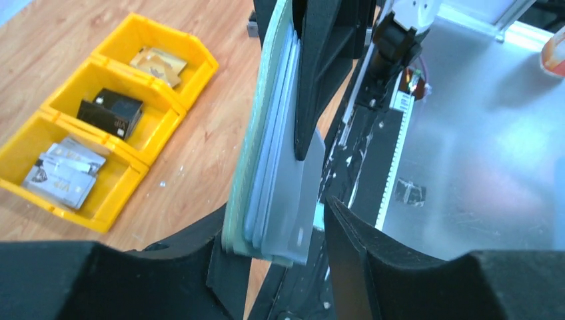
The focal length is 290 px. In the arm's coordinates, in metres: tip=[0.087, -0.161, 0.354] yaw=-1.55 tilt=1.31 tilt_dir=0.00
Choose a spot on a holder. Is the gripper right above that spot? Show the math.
Holder: at (267, 153)
Spot straight below the gripper: (286, 198)
Error right in the image ≈ -0.011 m
Error up in the image ≈ 0.000 m
Image right, in the arm's axes = (cos(yaw), sin(yaw)) = (cos(-1.55), sin(-1.55)) = (0.021, -1.000)
Image up, in the arm's axes = (-sin(yaw), cos(yaw)) = (1.000, 0.021)
Move = error right × image right + error up × image up = -0.011 × (0.021, -1.000) + 0.000 × (1.000, 0.021) = (0.000, 0.011) m
Target = tip + move = (0.087, -0.161) + (0.000, 0.011) = (0.087, -0.150) m
Distance to move = √(0.000² + 0.011²) = 0.011 m
Lined up (within 0.02 m)? 0.011 < 0.02, so yes
